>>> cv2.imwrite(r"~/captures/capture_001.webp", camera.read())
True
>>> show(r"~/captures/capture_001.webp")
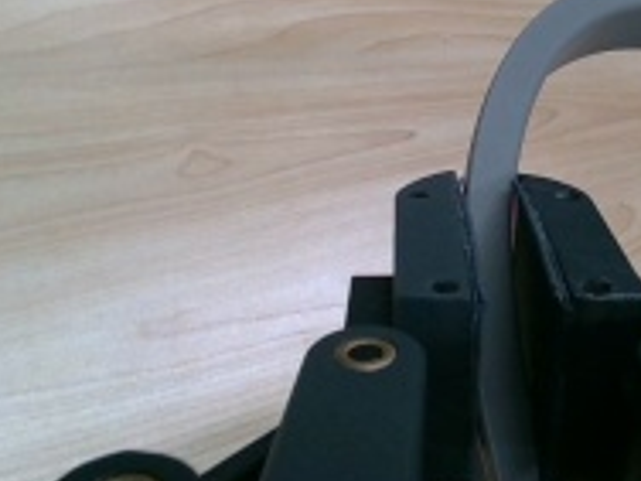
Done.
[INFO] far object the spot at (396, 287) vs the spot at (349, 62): The spot at (349, 62).
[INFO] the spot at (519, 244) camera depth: 10 cm.
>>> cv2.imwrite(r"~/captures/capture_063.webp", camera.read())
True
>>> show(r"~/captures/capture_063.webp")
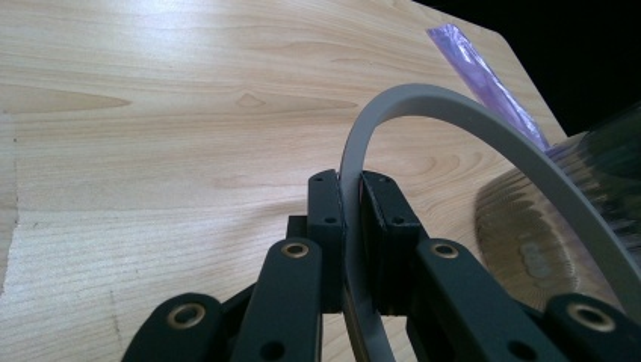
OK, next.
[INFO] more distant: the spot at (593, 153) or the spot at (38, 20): The spot at (593, 153).
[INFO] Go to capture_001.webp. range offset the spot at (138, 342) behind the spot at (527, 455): 17 cm.
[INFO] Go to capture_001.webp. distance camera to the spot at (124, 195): 27 cm.
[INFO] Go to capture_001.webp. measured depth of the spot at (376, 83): 34 cm.
